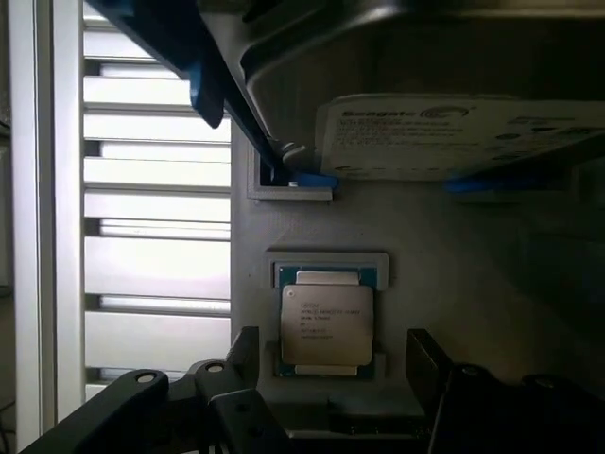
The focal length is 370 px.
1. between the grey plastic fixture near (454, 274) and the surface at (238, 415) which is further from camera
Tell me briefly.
The grey plastic fixture near (454, 274) is the farther one.
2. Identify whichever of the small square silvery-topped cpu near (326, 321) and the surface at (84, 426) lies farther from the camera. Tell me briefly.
The small square silvery-topped cpu near (326, 321) is farther.
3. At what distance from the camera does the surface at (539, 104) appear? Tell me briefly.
It's roughly 6.2cm from the lens.
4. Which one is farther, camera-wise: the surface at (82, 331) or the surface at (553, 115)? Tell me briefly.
I think the surface at (82, 331).
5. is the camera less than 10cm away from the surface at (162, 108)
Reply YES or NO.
NO
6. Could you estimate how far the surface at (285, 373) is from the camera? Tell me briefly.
17.6cm or so.
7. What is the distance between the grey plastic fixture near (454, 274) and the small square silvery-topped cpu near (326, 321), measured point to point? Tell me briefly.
approx 6.6cm
